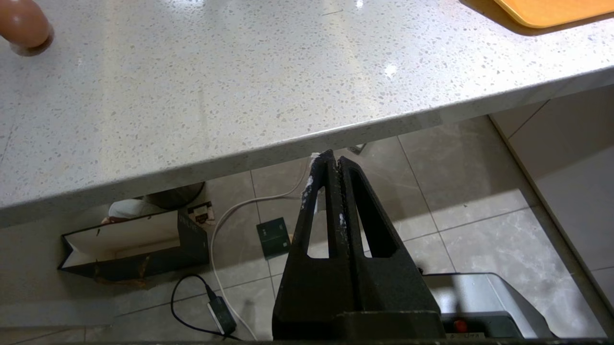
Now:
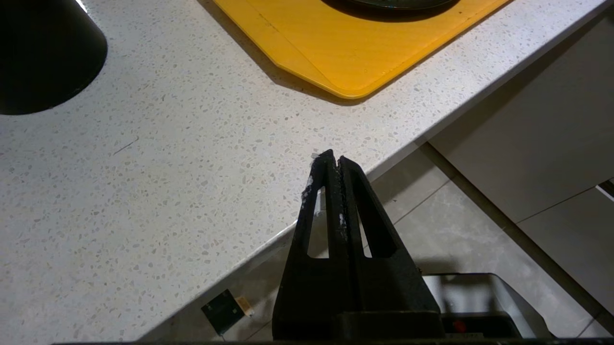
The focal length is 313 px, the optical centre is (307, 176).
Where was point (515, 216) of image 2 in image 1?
[593, 263]
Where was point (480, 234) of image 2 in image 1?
[544, 269]
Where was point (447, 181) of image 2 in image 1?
[525, 207]
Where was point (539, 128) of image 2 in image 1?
out of view
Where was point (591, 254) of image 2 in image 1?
out of view
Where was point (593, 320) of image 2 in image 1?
out of view
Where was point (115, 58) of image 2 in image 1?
out of view
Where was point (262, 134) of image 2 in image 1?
[442, 35]
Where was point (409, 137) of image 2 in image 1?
[574, 70]
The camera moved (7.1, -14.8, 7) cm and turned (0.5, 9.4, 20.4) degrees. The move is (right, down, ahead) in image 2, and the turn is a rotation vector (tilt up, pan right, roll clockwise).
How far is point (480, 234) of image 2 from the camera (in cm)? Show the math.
Match in image 1: (544, 269)
Lens distortion: small
With the camera's turn undone = (544, 269) rotated by (-0.5, -9.4, -20.4) degrees = (488, 191)
Shift in y = 191 - 234 = -43 px
Pixels from centre = 191 - 176 = 15 px
Depth = (focal length * move down - pixels from centre * move ahead) / shift = (313 * (-14.8) - 15 * 7) / (-43) = (-4632.4 - 105) / (-43) = -4737.4 / (-43) = 110.2 cm
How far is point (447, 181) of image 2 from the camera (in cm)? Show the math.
Match in image 1: (525, 207)
Lens distortion: small
With the camera's turn undone = (525, 207) rotated by (-0.5, -9.4, -20.4) degrees = (455, 144)
Shift in y = 144 - 181 = -37 px
Pixels from centre = 144 - 176 = -32 px
Depth = (focal length * move down - pixels from centre * move ahead) / shift = (313 * (-14.8) - (-32) * 7) / (-37) = (-4632.4 - (-224)) / (-37) = -4408.4 / (-37) = 119.1 cm
